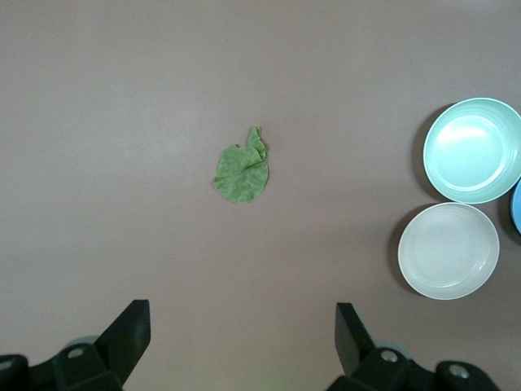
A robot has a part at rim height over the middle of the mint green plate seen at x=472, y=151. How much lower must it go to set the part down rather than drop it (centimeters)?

1.8

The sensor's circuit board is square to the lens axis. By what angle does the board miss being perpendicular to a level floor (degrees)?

83

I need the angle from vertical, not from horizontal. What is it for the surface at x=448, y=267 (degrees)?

89

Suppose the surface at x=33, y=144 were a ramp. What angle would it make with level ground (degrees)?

0

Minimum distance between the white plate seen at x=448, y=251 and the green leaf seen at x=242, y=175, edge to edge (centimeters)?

28.8

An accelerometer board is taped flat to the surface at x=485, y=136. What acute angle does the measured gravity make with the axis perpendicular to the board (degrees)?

1

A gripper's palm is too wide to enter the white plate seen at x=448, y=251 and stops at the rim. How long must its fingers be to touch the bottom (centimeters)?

1.7

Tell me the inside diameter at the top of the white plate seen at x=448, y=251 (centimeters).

18.3

